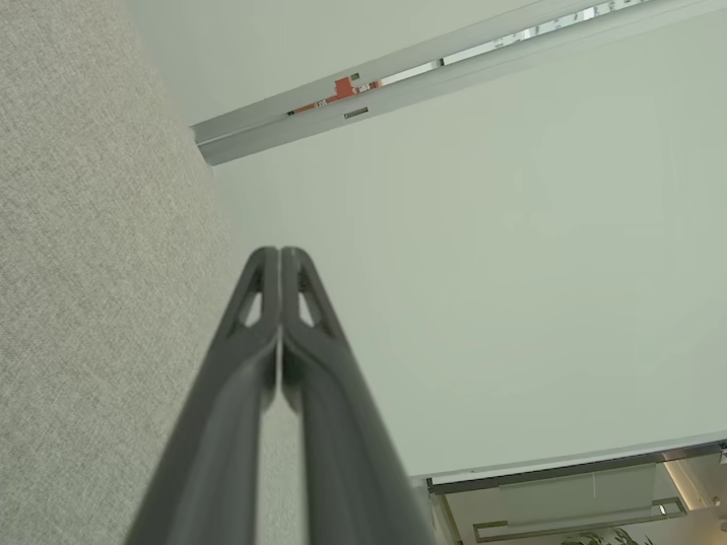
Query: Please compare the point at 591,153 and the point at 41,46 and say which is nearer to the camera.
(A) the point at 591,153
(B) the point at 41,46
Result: (B) the point at 41,46
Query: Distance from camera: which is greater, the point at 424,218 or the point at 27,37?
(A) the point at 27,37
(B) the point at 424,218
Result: (B) the point at 424,218
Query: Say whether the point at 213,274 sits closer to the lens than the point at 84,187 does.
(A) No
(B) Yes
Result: (A) No
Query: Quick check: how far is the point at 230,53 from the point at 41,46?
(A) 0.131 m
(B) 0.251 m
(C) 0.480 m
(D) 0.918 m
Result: (C) 0.480 m
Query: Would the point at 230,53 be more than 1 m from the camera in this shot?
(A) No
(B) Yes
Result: (A) No
